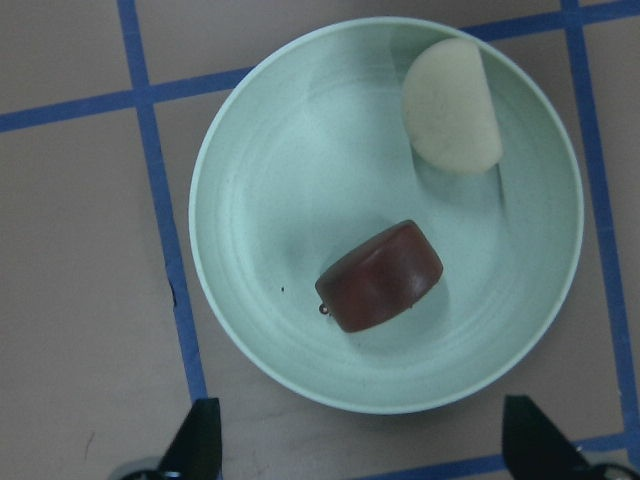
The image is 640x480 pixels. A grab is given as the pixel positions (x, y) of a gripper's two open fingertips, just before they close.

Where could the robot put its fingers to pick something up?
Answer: [[345, 228], [405, 319]]

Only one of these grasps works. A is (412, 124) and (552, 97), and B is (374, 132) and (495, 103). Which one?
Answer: B

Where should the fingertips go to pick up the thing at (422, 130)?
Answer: [[420, 46], [455, 194]]

